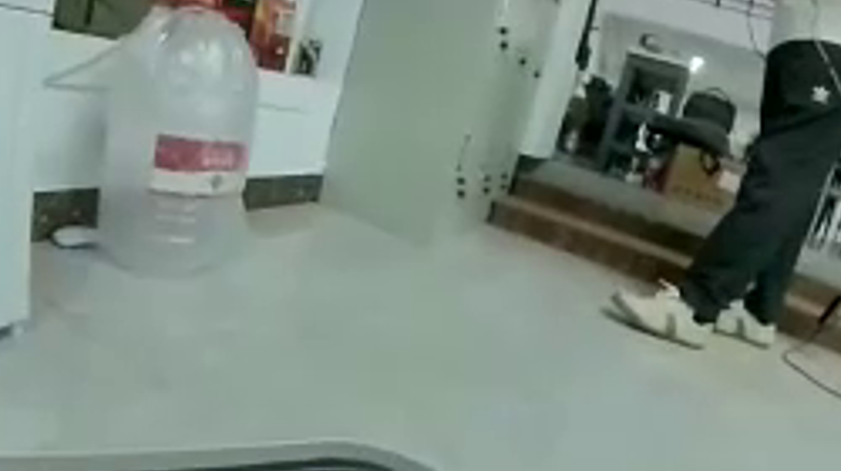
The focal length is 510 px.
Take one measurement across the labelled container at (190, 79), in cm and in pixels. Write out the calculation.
Actual span ≈ 23.8 cm
Opposite edges: (109, 120), (250, 131)
Span in the image = √((250 - 109)² + (131 - 120)²) = 141 px
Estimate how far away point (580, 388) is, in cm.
80.5
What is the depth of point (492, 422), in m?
0.659
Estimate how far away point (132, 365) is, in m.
0.600
